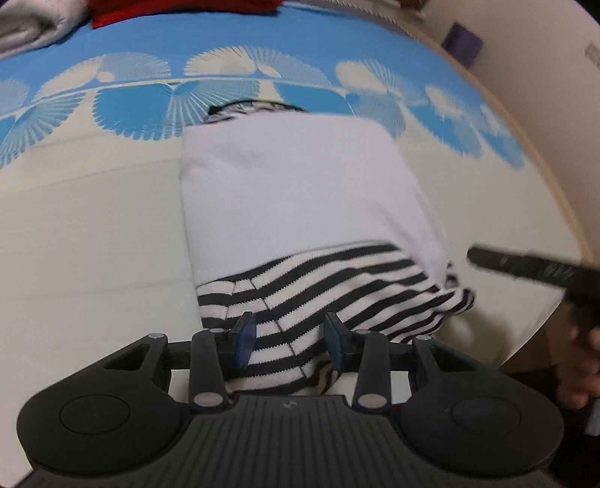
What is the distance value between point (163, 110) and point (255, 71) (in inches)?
7.52

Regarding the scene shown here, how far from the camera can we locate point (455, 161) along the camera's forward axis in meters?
0.44

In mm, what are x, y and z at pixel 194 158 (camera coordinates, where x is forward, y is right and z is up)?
(214, -81, 78)

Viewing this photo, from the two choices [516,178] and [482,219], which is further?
[516,178]

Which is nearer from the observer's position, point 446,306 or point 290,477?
point 290,477

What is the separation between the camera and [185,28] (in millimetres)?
444

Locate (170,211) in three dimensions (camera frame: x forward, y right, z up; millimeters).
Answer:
(240, -113, 38)

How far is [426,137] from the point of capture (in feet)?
1.48

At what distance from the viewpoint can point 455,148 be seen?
47.1cm

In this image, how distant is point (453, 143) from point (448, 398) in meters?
0.58

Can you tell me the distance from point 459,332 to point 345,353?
25.0cm

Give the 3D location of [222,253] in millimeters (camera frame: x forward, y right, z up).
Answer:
(185, -47, -1)

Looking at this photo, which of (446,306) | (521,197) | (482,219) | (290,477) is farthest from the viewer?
(521,197)

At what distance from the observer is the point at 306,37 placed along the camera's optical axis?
1.803ft

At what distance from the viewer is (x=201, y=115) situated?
1.043 feet

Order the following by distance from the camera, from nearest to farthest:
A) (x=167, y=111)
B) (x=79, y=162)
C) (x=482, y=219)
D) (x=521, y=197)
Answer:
(x=79, y=162) → (x=167, y=111) → (x=482, y=219) → (x=521, y=197)

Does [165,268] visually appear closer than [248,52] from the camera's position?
Yes

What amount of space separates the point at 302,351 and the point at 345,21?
108.4 centimetres

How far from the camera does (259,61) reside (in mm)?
425

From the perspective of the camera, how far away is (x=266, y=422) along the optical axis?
5.3cm

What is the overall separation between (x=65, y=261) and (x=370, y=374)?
0.26m

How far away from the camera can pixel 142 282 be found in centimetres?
20.6

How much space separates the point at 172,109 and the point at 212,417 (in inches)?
14.53
